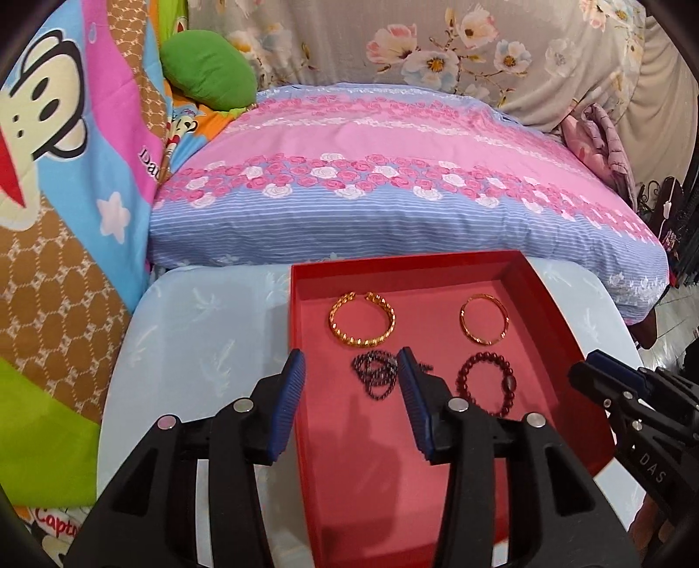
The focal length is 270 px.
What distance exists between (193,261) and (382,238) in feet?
0.828

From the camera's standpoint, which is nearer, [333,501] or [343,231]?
[333,501]

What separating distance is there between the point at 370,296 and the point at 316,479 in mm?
170

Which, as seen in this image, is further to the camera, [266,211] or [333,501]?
[266,211]

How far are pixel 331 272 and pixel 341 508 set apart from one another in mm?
193

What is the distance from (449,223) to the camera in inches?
12.37

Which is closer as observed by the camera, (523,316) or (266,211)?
(523,316)

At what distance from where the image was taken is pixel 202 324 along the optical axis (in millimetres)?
237

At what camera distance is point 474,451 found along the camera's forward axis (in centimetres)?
5.5

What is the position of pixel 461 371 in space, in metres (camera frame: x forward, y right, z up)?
(0.211, 0.097, -0.076)

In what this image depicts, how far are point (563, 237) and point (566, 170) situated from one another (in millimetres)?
452

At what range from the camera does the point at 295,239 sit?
313mm

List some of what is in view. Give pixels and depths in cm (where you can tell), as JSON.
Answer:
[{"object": "red tray", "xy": [559, 322], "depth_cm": 19.5}, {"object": "dark red bead bracelet", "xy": [485, 384]}, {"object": "pale blue round table", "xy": [196, 341], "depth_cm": 22.4}, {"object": "dark bead chain", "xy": [375, 378]}, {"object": "twisted gold bangle", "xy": [362, 325]}, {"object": "thin gold bangle", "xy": [484, 320]}]

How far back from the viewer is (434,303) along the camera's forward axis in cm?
26.0

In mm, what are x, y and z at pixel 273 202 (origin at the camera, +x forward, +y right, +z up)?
(304, -92, 98)

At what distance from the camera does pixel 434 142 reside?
475 millimetres

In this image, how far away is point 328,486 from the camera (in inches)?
5.93

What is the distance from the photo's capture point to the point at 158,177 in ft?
1.006
